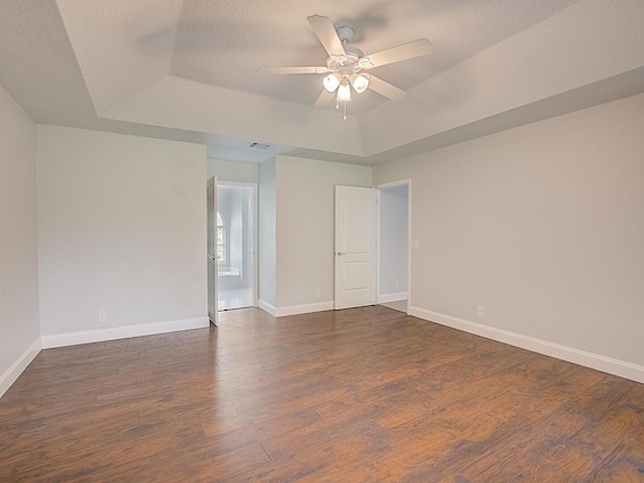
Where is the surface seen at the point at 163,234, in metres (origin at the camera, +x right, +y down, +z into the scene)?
(-2.04, -0.10, 4.44)

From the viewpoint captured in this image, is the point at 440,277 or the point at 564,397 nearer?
the point at 564,397

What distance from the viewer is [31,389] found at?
2.88 metres

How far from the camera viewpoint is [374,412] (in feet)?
7.94

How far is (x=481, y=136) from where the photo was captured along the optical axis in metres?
4.07

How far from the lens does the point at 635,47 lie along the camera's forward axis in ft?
7.42

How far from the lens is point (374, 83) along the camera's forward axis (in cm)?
271

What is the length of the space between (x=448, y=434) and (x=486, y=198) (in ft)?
9.58

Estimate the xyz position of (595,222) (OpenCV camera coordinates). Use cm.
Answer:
(261, -18, 305)

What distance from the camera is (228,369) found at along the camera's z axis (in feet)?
10.7

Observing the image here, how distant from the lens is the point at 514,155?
3.74m

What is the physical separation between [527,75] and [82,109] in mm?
4196

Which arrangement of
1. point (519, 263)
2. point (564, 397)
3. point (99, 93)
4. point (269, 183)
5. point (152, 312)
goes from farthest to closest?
point (269, 183), point (152, 312), point (519, 263), point (99, 93), point (564, 397)

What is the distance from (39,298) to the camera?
3835 mm

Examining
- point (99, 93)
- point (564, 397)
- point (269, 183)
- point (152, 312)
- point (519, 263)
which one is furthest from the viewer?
point (269, 183)

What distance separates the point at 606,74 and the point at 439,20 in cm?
136

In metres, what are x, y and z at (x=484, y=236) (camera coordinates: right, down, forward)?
(2.05, -0.06, 4.10)

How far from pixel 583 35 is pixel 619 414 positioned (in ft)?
9.10

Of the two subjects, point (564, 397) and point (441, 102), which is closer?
point (564, 397)

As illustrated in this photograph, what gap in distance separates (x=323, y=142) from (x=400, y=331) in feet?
9.30

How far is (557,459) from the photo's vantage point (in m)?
1.86

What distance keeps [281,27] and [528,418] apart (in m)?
3.42

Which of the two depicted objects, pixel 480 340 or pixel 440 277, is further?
pixel 440 277
